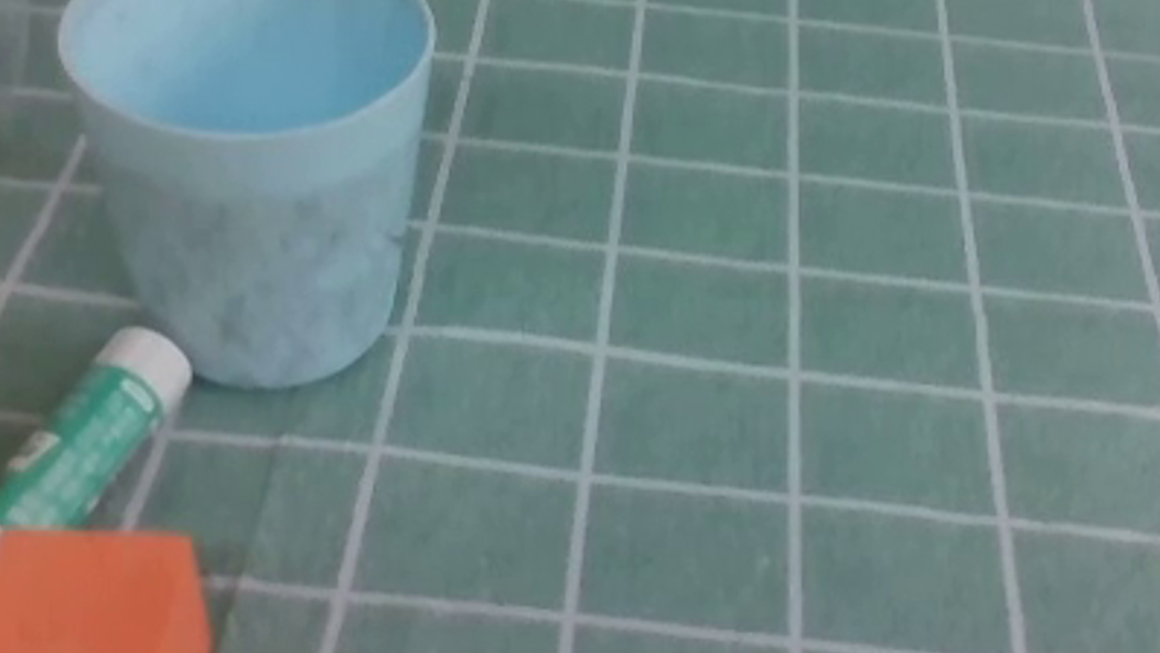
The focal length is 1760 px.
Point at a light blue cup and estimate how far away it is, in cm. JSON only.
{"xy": [246, 68], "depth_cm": 42.5}
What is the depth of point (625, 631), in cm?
37.8
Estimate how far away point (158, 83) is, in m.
0.411
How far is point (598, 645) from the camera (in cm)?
37.4
